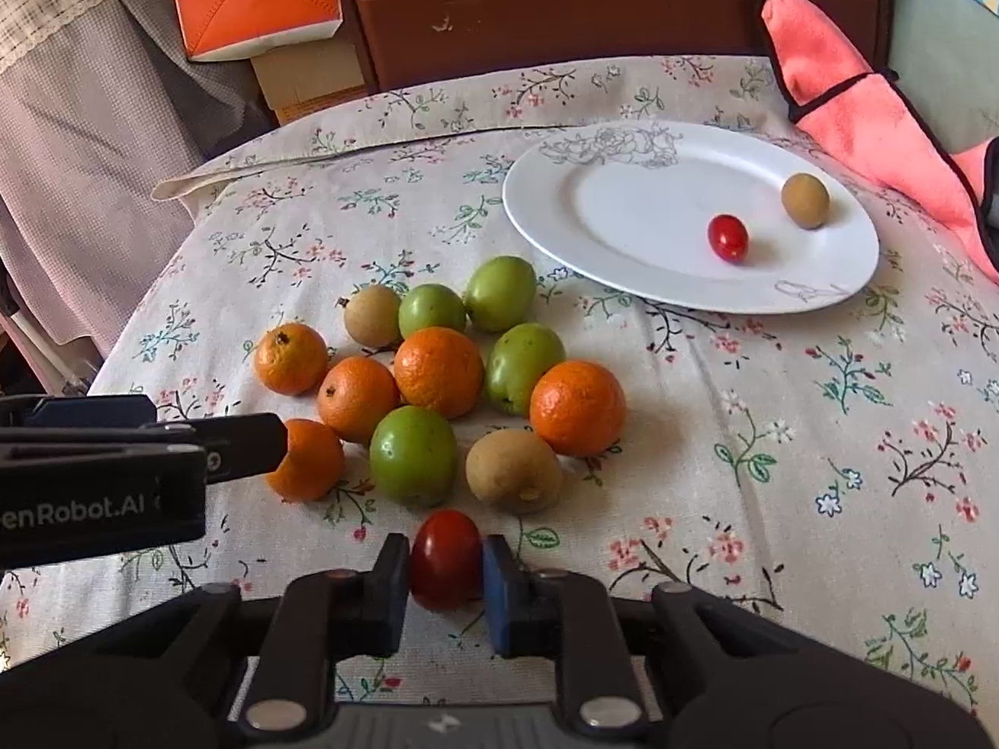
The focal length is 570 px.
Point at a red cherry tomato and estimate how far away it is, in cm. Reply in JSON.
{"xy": [445, 562], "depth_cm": 13.1}
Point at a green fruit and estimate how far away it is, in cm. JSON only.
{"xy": [413, 455], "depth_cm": 17.6}
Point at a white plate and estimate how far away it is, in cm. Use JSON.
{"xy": [602, 207], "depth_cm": 27.7}
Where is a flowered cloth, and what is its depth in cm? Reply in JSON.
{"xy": [793, 436], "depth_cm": 17.4}
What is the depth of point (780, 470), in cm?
16.6
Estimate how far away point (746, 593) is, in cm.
14.4
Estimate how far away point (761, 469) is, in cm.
16.9
